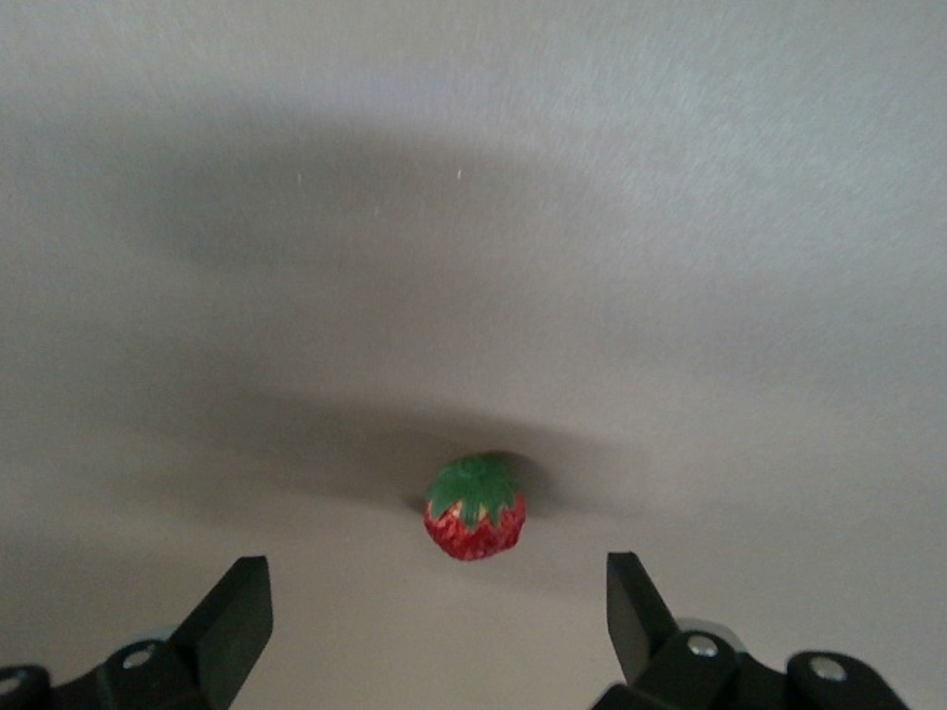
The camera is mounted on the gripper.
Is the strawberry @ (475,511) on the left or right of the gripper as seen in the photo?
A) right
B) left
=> A
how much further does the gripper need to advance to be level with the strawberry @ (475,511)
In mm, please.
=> 10 millimeters
